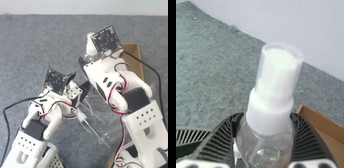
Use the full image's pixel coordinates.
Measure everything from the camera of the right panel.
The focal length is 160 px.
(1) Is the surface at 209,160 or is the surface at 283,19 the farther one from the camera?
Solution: The surface at 283,19.
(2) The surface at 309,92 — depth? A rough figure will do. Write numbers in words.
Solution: Forty-nine centimetres.
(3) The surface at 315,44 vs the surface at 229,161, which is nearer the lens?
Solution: The surface at 229,161.
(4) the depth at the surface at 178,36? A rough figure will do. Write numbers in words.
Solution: Fifty-two centimetres.
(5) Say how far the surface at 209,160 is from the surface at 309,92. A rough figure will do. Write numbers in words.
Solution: Forty-five centimetres.
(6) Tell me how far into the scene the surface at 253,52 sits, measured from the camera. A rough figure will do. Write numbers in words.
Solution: Fifty-two centimetres.
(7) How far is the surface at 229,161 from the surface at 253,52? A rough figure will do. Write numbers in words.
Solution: Forty-six centimetres.
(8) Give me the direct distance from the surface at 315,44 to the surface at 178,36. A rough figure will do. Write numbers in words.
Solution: Forty-four centimetres.
